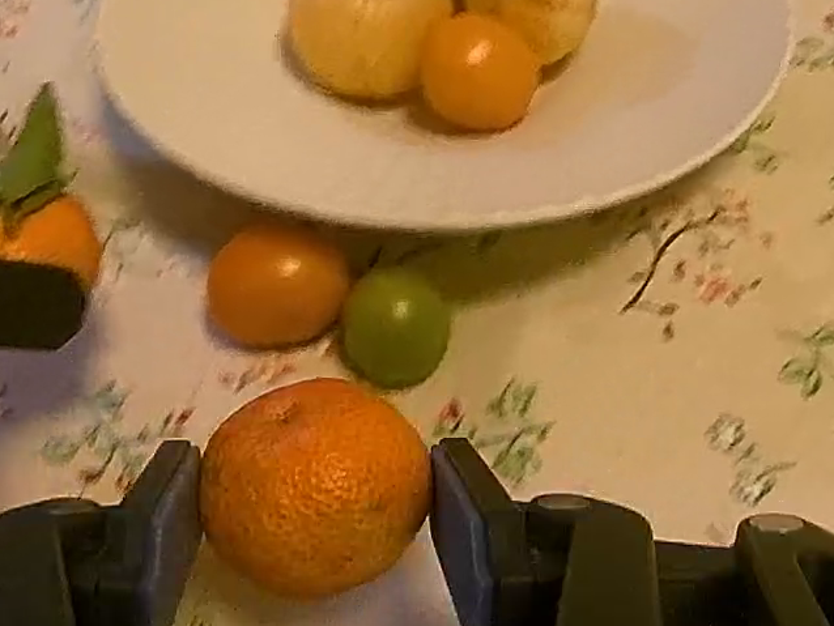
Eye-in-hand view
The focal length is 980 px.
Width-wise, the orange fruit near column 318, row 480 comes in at 3.2 cm.
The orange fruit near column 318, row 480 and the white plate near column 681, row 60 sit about 19.3 cm from each other.
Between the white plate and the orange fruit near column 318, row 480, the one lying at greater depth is the white plate.
